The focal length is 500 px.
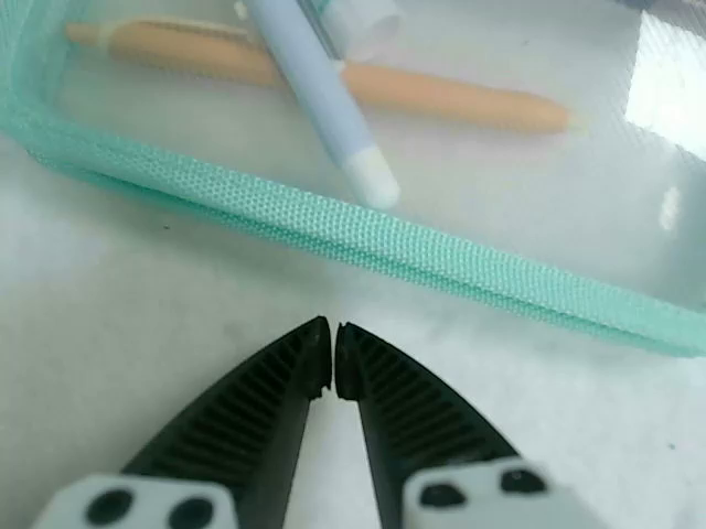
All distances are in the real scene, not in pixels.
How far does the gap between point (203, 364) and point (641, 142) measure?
163 mm

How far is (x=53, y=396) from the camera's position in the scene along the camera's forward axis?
0.480ft

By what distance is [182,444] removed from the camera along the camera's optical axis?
3.44 inches

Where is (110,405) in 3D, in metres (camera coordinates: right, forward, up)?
(-0.075, 0.147, -0.041)

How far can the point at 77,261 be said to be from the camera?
0.150m

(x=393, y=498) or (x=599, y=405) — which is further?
(x=599, y=405)

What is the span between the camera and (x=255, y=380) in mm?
107

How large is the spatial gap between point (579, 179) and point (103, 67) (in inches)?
6.30

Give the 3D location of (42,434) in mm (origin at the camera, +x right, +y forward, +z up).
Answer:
(-95, 145, -50)

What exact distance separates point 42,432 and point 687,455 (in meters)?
0.199

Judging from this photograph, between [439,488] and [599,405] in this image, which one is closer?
[439,488]

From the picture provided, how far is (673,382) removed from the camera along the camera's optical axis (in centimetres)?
16.2

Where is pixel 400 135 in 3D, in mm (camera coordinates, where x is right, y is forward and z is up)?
(12, 167, 44)

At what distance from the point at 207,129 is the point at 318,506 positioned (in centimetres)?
12.2

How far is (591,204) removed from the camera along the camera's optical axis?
0.555 feet

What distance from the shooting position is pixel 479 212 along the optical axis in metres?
0.166

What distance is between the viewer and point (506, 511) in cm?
6.9

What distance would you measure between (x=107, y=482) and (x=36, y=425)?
9.3 cm

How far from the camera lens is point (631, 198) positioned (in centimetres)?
17.0

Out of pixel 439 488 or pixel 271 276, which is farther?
pixel 271 276

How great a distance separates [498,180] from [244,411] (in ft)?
0.372
